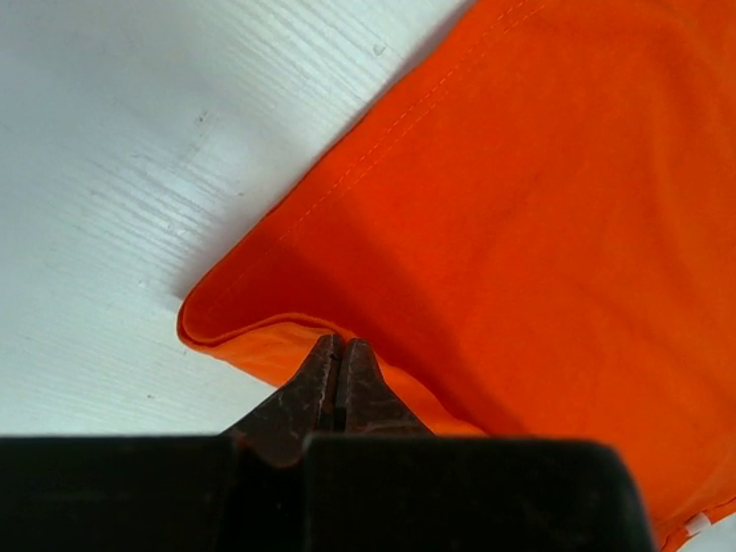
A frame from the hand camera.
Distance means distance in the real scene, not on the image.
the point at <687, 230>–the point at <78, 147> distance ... 30.5 cm.
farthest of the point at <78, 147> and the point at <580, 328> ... The point at <580, 328>.
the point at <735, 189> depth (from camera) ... 29.0 cm.
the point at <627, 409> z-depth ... 37.4 cm.
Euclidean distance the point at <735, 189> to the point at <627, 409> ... 16.9 cm.
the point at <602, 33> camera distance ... 21.6 cm.
